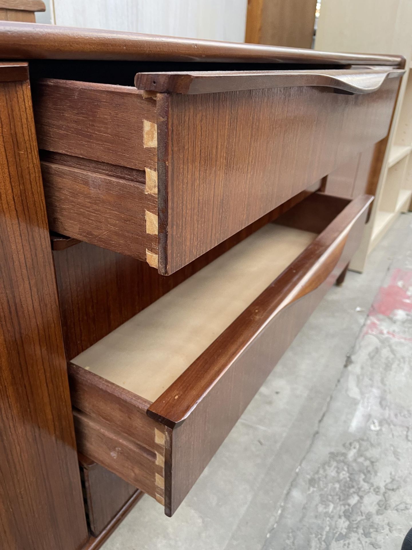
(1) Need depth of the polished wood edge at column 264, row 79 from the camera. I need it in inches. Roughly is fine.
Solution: approx. 41 inches
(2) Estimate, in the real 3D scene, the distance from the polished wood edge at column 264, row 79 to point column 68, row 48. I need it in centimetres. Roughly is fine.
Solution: approx. 29 centimetres
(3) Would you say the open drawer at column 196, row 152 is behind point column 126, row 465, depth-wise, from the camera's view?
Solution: no
